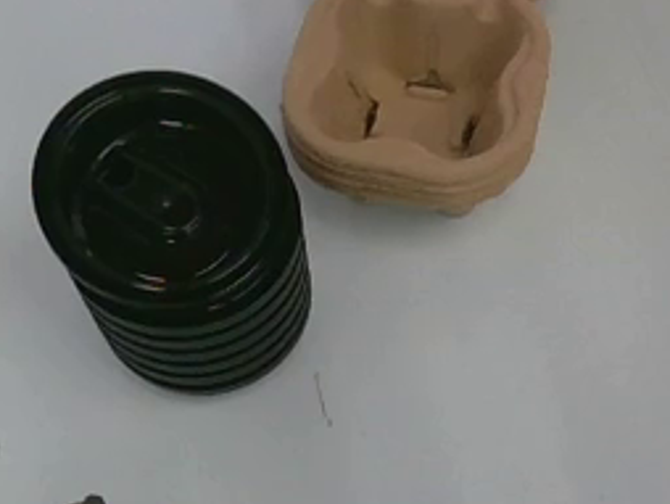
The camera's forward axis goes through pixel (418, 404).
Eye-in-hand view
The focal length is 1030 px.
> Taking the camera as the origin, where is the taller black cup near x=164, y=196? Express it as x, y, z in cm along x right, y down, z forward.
(-9.4, -7.7, 38.0)
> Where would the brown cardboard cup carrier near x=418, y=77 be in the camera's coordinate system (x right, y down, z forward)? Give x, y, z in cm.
(0.0, -14.8, 46.7)
